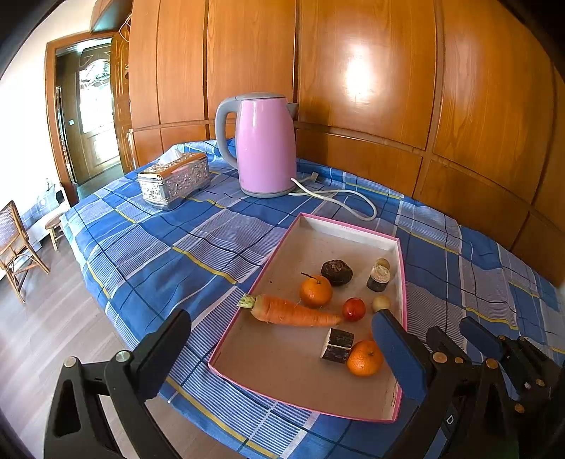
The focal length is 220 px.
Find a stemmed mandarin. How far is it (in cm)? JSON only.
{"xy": [316, 291], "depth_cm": 25.1}
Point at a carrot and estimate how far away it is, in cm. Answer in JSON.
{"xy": [293, 312], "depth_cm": 22.6}
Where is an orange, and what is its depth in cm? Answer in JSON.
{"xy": [364, 357], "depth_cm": 18.0}
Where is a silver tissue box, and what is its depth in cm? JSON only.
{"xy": [174, 178], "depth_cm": 45.4}
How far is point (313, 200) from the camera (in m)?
0.500
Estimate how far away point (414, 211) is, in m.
0.474
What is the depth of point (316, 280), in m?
0.255
